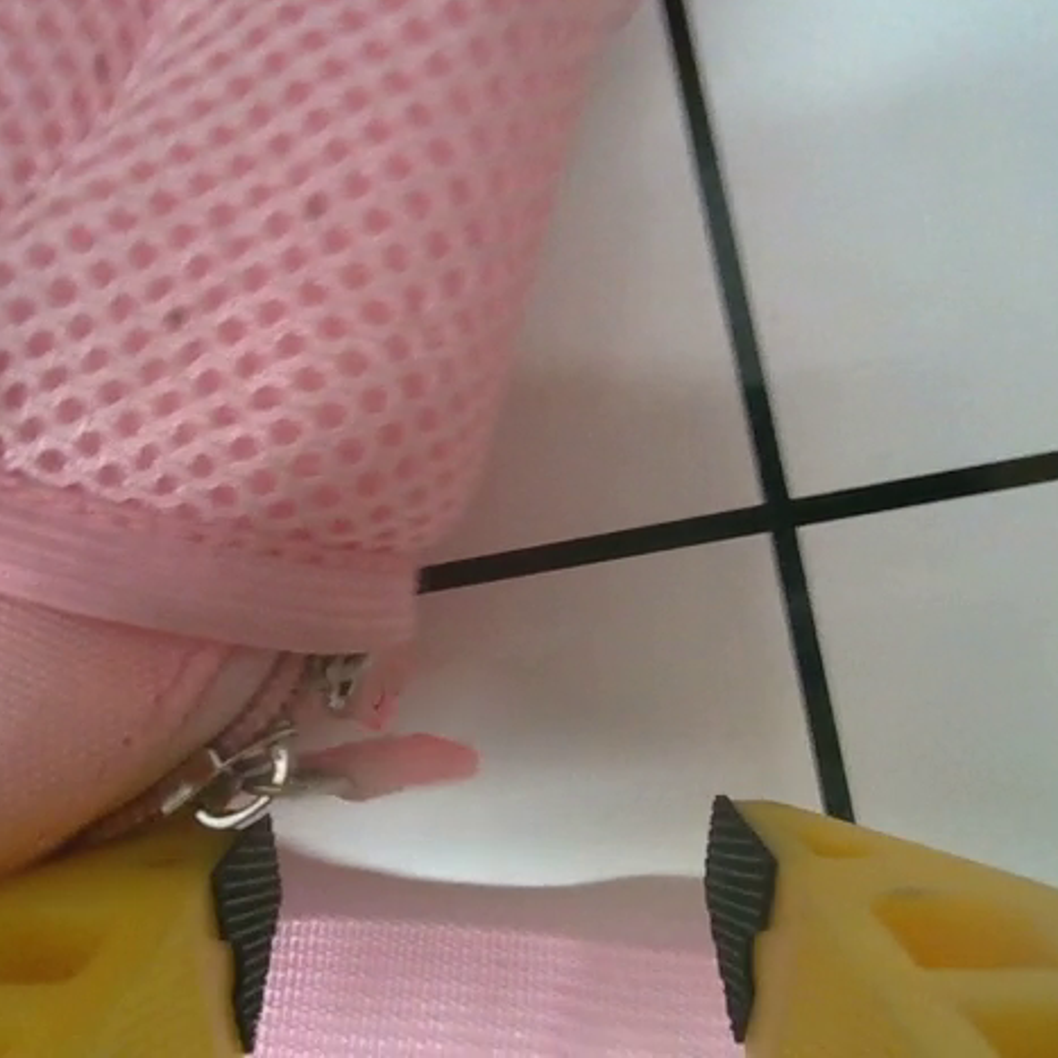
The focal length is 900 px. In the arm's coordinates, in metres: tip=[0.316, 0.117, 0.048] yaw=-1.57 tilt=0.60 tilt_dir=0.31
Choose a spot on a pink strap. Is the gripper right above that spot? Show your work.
Pink strap: at (495, 995)
Going straight down, the gripper lands at: (540, 786)
Gap right in the image: about -0.008 m
Gap up in the image: about -0.030 m
Image right, in the arm's axes = (cos(yaw), sin(yaw)) = (cos(-1.57), sin(-1.57)) = (0.001, -1.000)
Image up, in the arm's axes = (-sin(yaw), cos(yaw)) = (1.000, 0.001)
Move = gap right * image right + gap up * image up = -0.008 * (0.001, -1.000) + (-0.030) * (1.000, 0.001) = (-0.030, 0.008) m
Goal = tip + move = (0.316, 0.117) + (-0.030, 0.008) = (0.286, 0.125) m
Length of the move = sqrt((-0.030)^2 + 0.008^2) = 0.031 m
Lined up (within 0.02 m)? 0.031 >= 0.02, so no
